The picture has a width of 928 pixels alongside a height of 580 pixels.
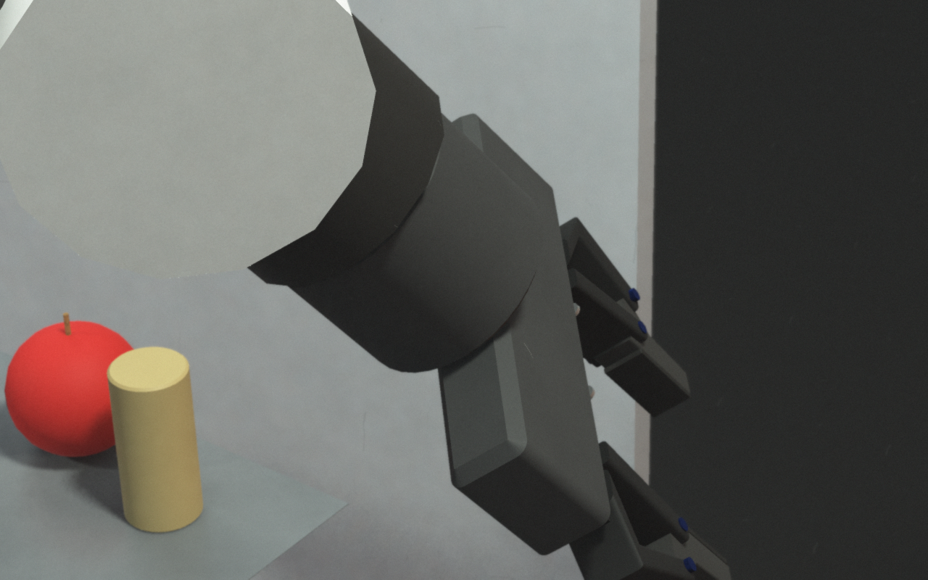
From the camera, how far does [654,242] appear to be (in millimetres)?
2922

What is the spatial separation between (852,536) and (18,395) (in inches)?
59.52

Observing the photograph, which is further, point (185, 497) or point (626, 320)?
point (185, 497)

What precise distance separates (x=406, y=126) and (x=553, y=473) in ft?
0.336

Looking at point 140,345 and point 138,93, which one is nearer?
point 138,93

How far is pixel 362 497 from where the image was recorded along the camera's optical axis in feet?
5.005

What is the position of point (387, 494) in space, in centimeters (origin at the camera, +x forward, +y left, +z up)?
(151.2, 4.9, -13.0)

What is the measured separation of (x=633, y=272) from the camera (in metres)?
1.327

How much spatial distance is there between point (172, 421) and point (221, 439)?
604mm

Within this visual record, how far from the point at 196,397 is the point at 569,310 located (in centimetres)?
88.3

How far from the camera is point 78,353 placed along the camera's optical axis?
3.334ft

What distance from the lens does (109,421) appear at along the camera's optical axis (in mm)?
1020

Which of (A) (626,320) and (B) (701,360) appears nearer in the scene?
(A) (626,320)

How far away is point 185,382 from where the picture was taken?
969 millimetres

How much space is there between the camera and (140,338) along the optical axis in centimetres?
156.4

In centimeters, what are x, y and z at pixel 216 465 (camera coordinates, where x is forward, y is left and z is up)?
(103.6, 10.8, -7.7)

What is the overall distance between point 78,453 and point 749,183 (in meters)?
2.098

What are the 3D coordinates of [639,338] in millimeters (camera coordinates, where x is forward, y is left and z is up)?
(760, -56, -15)

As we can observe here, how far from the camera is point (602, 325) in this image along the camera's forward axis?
0.750 m

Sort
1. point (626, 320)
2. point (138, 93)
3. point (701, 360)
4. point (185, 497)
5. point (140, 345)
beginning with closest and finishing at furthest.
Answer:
point (138, 93) < point (626, 320) < point (185, 497) < point (140, 345) < point (701, 360)

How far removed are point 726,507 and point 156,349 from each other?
60.20 inches

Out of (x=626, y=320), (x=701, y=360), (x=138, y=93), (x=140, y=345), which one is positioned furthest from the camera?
(x=701, y=360)

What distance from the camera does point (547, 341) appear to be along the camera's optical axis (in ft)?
2.230
